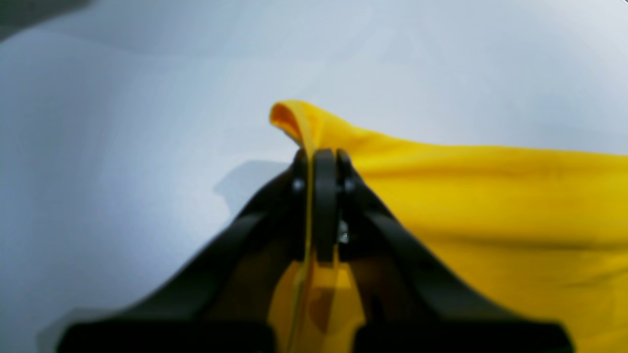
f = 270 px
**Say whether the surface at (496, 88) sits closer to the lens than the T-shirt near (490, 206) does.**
Nope.

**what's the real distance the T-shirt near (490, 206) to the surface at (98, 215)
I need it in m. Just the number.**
0.227

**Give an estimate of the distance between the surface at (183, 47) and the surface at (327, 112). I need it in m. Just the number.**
0.112

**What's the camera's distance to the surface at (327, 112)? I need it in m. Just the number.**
0.173

